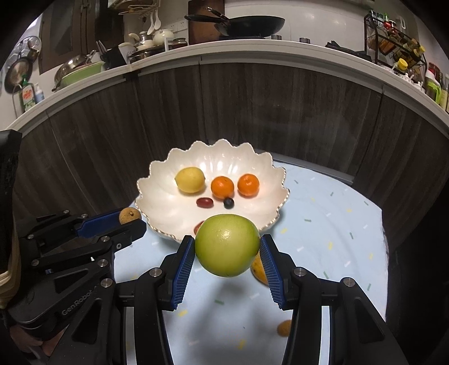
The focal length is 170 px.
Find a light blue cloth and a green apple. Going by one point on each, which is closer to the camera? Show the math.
Light blue cloth: pixel (331, 213), depth ≈ 31.5 cm
Green apple: pixel (227, 244), depth ≈ 10.4 cm
Comparison: 10.4 < 31.5
Answer: green apple
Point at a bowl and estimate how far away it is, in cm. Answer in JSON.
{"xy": [157, 194], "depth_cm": 33.9}
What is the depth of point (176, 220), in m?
0.31
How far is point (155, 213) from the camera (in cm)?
29.9
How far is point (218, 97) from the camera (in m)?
0.53
